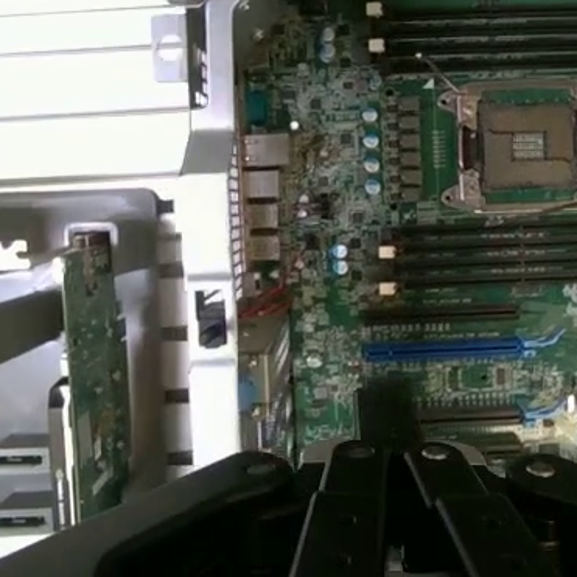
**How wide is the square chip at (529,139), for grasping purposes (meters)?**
about 0.06 meters

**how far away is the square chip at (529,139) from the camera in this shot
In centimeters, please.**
about 36 centimeters

